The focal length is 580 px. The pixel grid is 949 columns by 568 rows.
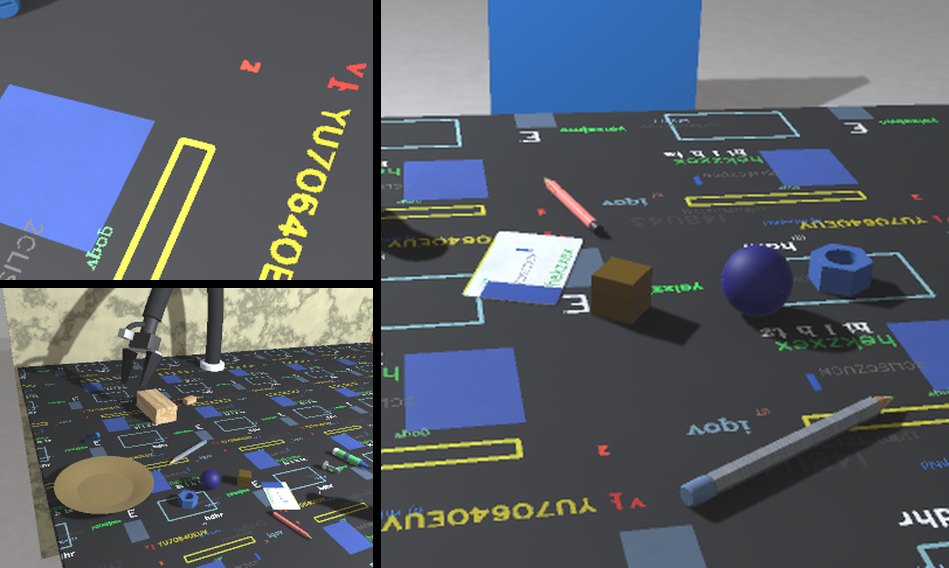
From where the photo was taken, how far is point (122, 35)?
0.817 ft

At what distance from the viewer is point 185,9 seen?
0.815 feet

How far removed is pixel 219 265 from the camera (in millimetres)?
187

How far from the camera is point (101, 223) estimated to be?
0.674 ft

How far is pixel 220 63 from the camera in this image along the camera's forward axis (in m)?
0.23
